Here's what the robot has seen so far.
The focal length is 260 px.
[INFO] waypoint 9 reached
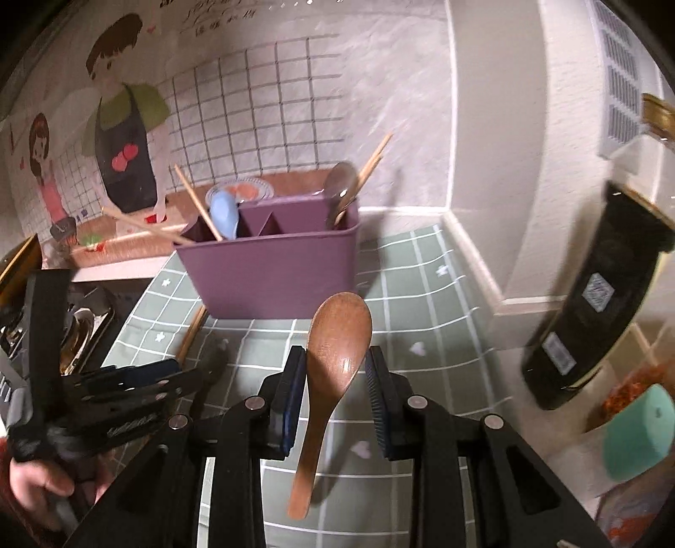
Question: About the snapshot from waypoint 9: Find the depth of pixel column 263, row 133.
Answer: Around 29.8 centimeters

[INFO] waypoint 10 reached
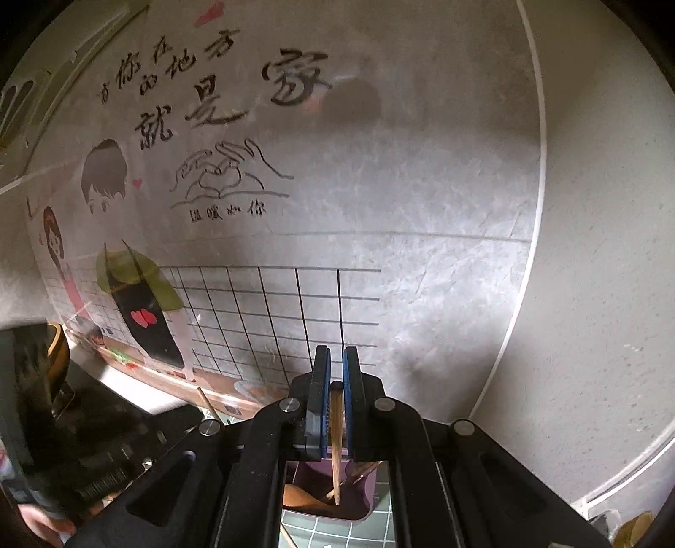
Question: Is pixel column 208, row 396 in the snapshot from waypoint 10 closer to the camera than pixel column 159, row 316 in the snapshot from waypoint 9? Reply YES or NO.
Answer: NO

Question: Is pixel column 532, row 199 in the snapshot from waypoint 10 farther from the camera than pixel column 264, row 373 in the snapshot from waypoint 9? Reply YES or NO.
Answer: NO

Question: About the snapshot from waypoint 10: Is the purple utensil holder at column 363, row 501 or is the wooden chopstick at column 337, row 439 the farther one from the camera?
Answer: The purple utensil holder

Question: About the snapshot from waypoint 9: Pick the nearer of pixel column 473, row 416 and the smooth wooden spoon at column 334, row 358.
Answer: The smooth wooden spoon at column 334, row 358

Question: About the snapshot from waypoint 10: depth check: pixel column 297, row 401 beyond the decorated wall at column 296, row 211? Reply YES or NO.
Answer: NO

